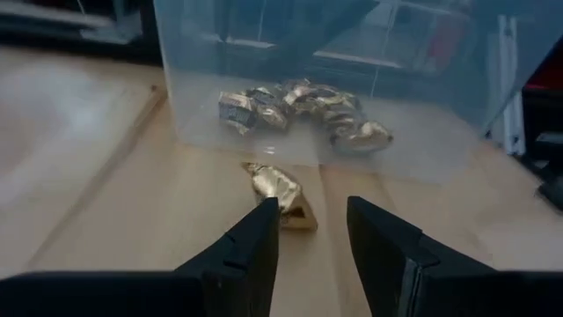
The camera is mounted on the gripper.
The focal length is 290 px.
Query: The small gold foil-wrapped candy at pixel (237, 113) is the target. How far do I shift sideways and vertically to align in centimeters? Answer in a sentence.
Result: That's 4.2 centimetres left and 1.9 centimetres up.
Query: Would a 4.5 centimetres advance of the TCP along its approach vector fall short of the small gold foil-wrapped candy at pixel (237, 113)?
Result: yes
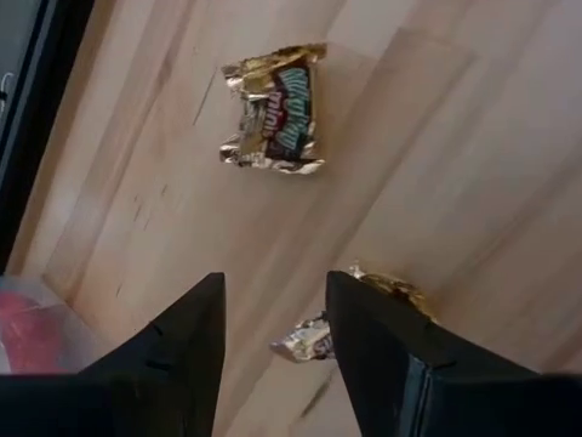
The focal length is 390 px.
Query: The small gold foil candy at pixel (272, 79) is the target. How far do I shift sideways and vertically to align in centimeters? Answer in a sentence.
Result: That's 0.2 centimetres right and 5.5 centimetres up.
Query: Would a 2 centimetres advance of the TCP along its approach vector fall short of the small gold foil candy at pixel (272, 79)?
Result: yes
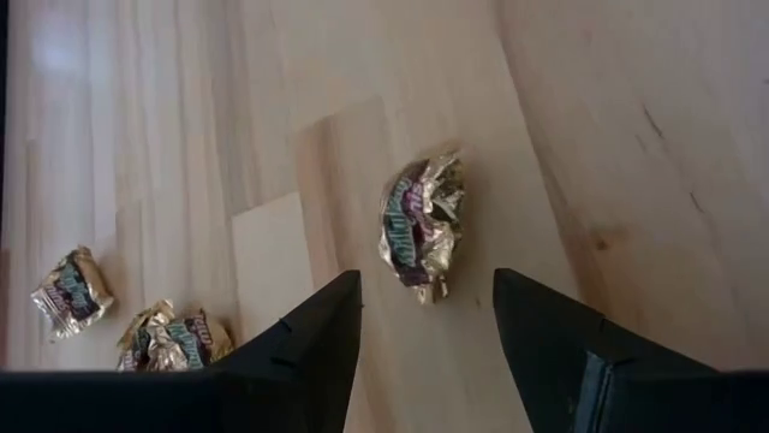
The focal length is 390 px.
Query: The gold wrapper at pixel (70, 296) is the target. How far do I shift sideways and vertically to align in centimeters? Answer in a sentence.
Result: That's 18.4 centimetres left and 5.6 centimetres down.
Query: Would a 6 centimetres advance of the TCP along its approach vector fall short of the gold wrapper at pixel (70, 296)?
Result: yes
